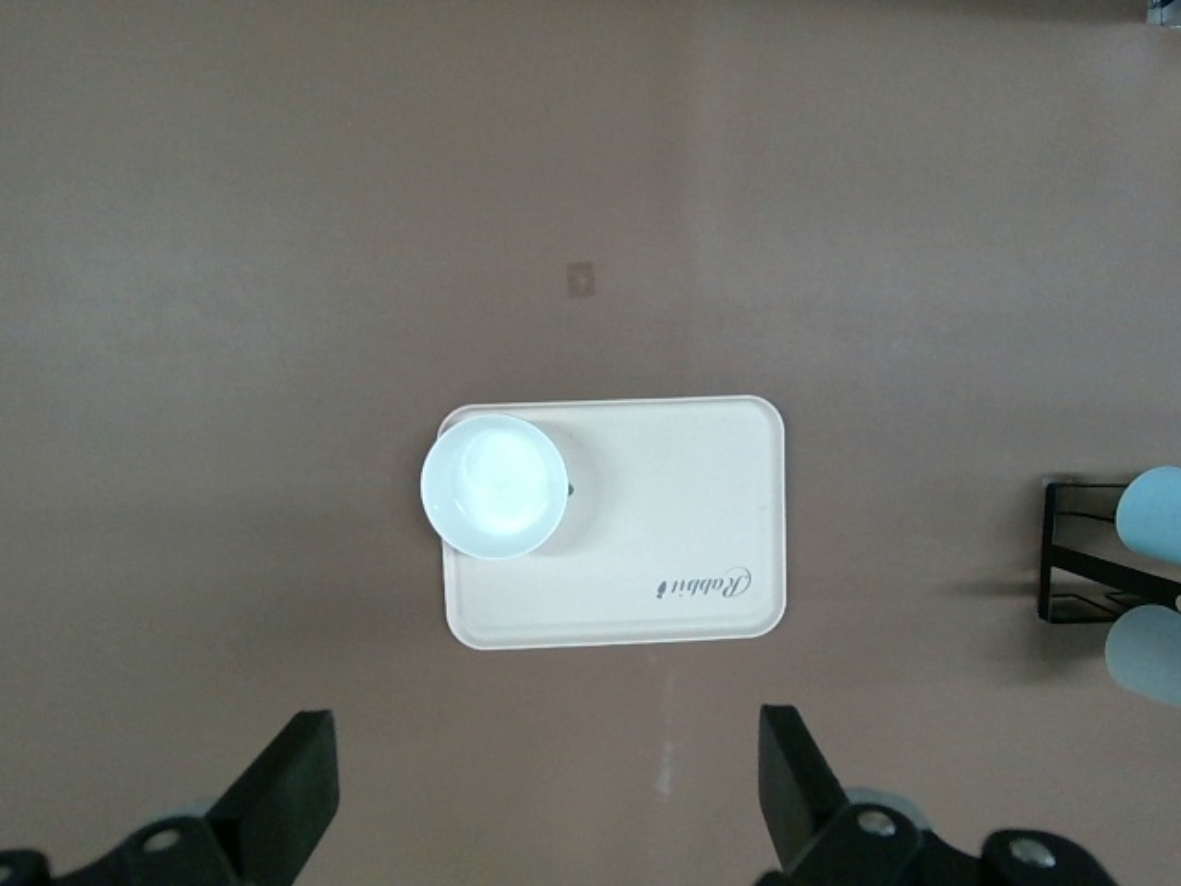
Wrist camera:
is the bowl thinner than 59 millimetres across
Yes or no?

no

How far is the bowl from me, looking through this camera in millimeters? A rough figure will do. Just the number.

617

